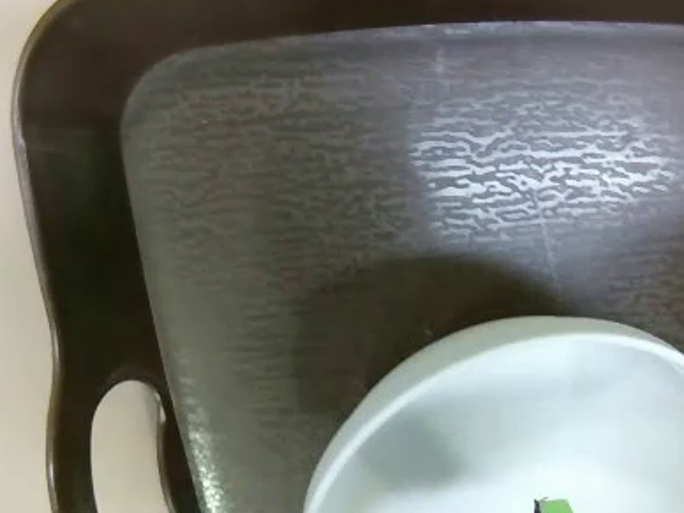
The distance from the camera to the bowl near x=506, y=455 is 178 millimeters.
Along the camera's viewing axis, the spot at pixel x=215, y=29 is 156 millimeters out.
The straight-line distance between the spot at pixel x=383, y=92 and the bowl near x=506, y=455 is 109 millimeters.
